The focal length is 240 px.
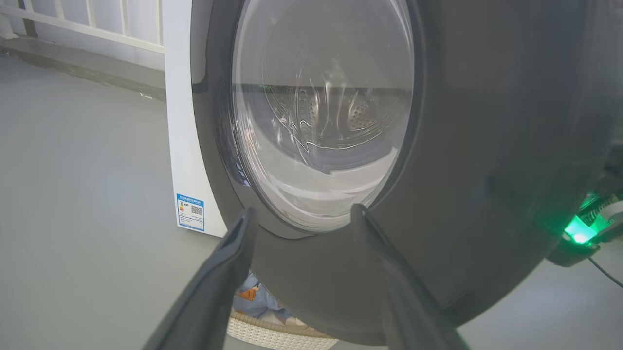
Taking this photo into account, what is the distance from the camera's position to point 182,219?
0.59 m

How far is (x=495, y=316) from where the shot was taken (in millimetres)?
647

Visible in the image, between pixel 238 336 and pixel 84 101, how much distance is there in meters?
1.21

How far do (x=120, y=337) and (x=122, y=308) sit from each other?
0.06m

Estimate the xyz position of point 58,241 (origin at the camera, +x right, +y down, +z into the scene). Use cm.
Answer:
(-56.1, 15.9, 51.1)

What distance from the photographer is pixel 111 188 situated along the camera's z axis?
0.68m

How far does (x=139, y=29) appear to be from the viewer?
1.14 meters

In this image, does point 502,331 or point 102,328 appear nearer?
point 102,328

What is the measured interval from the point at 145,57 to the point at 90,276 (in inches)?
49.93

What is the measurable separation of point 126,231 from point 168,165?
296 millimetres

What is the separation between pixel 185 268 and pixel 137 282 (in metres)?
0.09

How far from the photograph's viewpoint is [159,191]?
2.353ft

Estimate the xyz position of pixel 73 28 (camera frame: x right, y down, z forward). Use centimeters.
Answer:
(-122.8, -73.9, 117.5)

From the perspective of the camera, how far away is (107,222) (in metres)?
0.59

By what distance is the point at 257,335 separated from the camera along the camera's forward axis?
409 millimetres

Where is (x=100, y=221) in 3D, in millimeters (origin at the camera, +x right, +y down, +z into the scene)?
(-520, 126, 581)

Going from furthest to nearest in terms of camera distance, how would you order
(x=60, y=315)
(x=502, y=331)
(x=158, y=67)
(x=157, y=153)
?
(x=158, y=67) → (x=157, y=153) → (x=502, y=331) → (x=60, y=315)

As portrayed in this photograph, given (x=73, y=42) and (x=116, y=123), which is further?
(x=73, y=42)

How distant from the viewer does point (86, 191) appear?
643 mm

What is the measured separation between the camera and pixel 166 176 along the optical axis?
772 mm

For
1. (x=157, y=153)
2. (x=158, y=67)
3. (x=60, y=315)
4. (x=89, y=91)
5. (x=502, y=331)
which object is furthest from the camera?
(x=158, y=67)

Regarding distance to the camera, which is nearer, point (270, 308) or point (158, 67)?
point (270, 308)

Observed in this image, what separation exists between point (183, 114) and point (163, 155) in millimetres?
507
